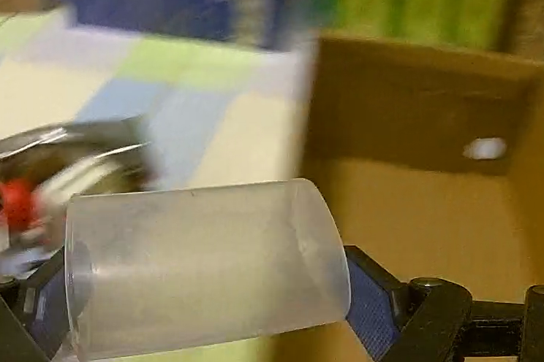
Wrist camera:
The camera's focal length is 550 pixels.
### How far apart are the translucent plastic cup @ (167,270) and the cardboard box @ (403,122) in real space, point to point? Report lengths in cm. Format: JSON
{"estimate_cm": 39.3}

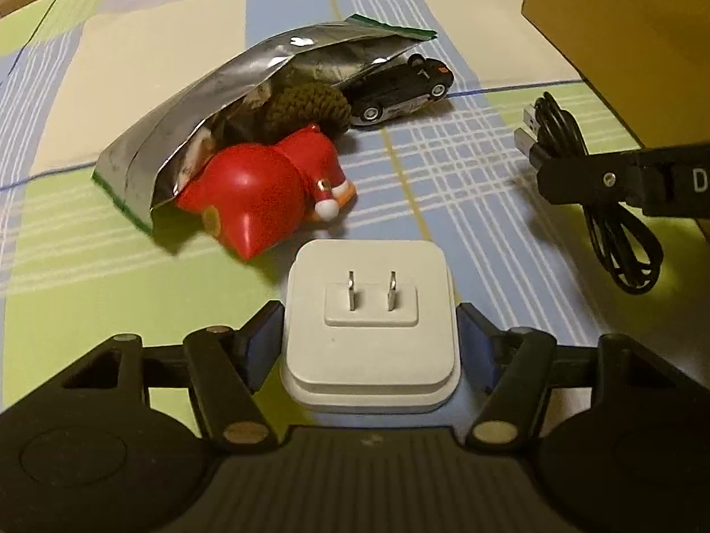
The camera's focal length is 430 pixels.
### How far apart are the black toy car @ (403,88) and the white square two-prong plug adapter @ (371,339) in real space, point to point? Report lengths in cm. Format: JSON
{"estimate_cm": 14.9}

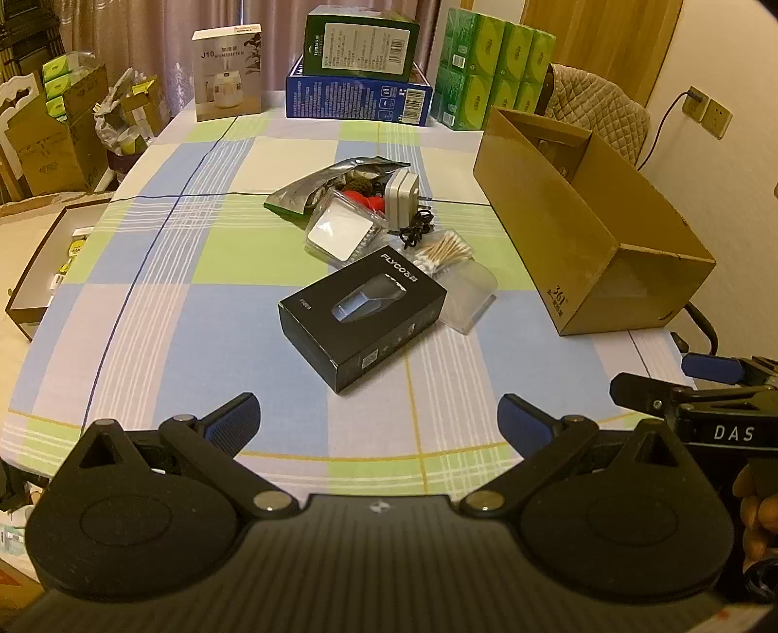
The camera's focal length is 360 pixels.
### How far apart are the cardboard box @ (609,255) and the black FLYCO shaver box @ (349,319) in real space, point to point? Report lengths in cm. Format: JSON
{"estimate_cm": 24.0}

